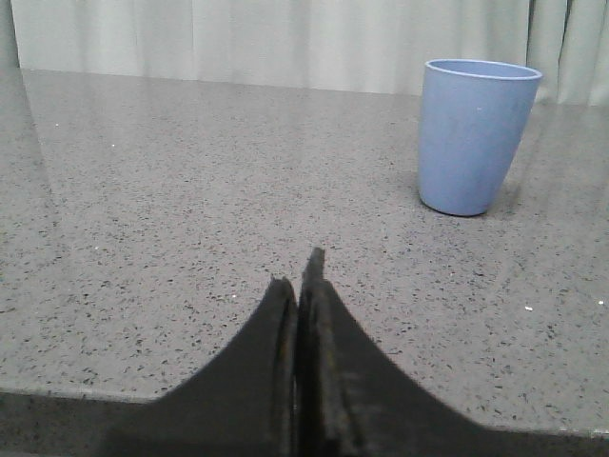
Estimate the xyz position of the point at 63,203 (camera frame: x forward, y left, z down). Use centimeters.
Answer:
(34.3, 17.6, -0.3)

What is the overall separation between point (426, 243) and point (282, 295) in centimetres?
22.6

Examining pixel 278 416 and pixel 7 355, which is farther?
pixel 7 355

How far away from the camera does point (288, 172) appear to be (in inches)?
16.67

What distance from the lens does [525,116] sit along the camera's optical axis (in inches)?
12.63

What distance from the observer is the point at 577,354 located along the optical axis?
0.741ft

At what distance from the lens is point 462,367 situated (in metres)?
0.214

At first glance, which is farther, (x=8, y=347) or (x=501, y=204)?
(x=501, y=204)

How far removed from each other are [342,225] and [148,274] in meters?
0.137

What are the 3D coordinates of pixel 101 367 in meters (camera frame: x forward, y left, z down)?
(0.202, 0.088, 0.069)

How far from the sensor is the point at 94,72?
0.779 meters

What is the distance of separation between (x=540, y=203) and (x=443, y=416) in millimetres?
370

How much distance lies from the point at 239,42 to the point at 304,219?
0.490m

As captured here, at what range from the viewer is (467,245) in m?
0.319

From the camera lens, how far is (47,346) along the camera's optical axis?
0.212m

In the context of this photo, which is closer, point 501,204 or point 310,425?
point 310,425

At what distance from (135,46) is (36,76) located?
156 mm

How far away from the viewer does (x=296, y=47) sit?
2.439 ft

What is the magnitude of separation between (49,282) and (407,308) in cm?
19.5

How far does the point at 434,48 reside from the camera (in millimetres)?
732

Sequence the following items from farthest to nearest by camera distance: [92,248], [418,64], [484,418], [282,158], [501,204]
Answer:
[418,64] → [282,158] → [501,204] → [92,248] → [484,418]

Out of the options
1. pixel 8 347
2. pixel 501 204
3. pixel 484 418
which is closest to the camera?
pixel 484 418

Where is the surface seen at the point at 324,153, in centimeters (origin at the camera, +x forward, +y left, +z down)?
(47.5, -2.0, -5.5)
